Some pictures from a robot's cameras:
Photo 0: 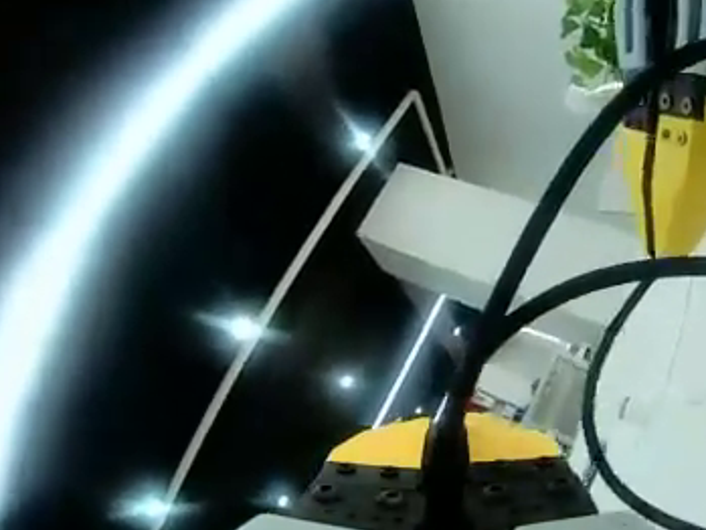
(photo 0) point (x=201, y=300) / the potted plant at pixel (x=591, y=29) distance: 263cm
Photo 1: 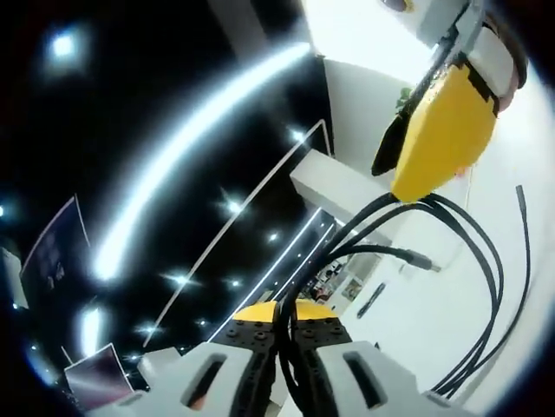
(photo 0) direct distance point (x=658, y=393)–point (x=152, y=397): 295cm
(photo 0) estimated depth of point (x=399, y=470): 8cm
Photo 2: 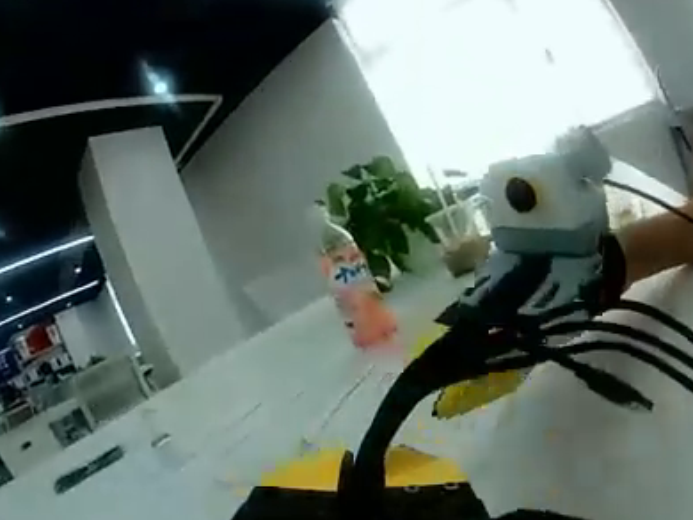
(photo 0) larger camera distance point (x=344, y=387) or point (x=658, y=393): point (x=344, y=387)
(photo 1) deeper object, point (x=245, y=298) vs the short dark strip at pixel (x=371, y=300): point (x=245, y=298)
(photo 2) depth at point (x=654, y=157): 162cm
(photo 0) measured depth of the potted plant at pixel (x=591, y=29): 67cm
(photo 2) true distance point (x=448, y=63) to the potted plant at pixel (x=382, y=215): 187cm
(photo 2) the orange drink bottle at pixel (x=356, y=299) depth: 48cm
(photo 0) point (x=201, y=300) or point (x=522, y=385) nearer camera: point (x=201, y=300)
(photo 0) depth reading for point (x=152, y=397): 262cm
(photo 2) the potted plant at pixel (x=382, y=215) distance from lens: 86cm
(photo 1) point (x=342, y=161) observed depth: 429cm
